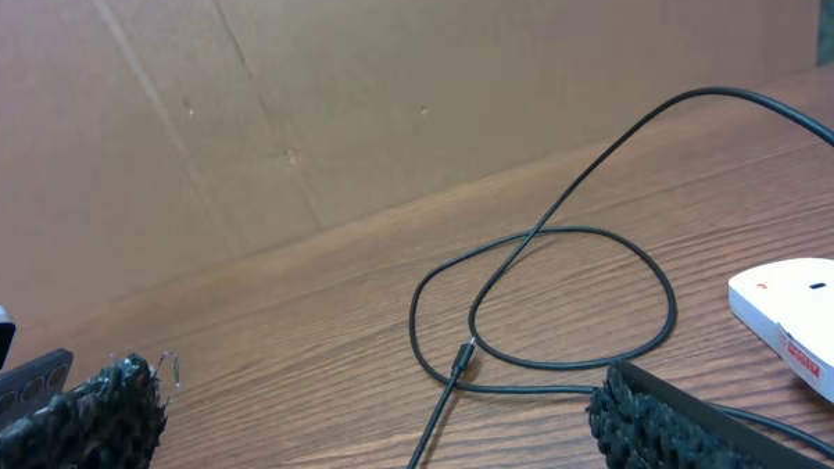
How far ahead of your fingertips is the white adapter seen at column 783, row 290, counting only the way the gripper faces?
6.1 in
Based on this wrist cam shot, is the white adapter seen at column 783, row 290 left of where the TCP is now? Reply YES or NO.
NO
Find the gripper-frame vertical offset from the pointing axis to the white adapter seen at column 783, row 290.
3.1 in down
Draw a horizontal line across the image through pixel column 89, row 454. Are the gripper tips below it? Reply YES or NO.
NO
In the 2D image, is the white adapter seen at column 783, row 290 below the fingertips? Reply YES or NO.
NO
